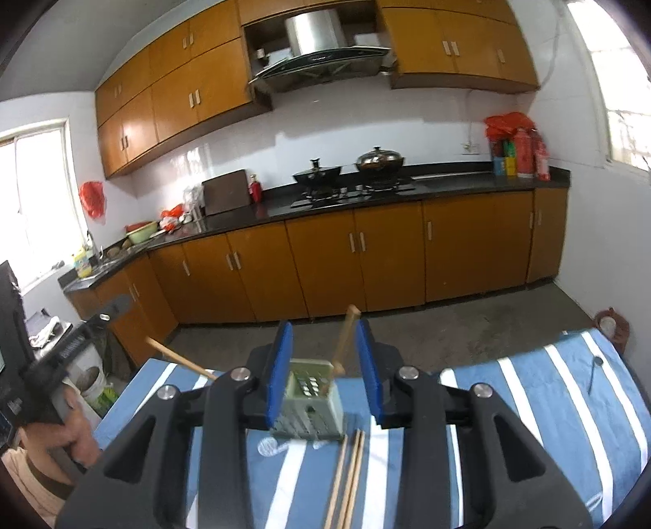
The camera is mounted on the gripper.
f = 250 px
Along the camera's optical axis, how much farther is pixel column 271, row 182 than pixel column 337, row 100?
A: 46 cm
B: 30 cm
B

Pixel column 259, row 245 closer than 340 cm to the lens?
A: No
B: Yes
B

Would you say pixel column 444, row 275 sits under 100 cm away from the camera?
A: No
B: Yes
A

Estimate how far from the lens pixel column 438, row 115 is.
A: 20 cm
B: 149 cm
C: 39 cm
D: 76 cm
B

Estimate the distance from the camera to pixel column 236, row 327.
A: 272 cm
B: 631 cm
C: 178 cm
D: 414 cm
C

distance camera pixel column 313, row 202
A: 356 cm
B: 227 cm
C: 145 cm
C

